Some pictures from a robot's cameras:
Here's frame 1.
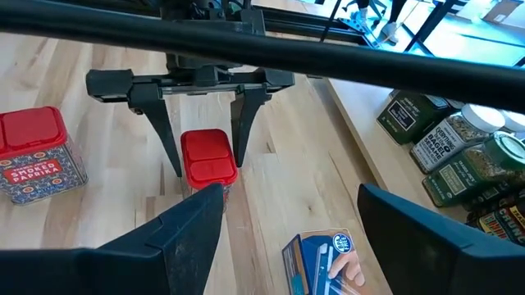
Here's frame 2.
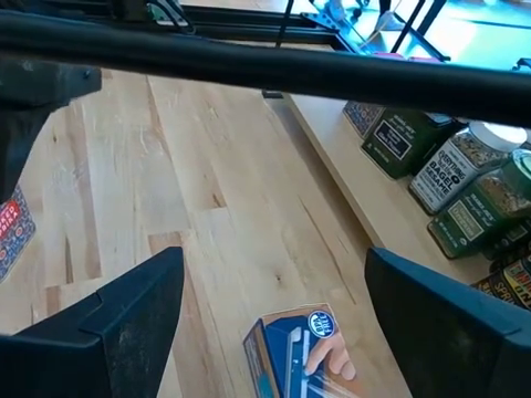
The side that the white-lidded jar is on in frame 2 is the right.
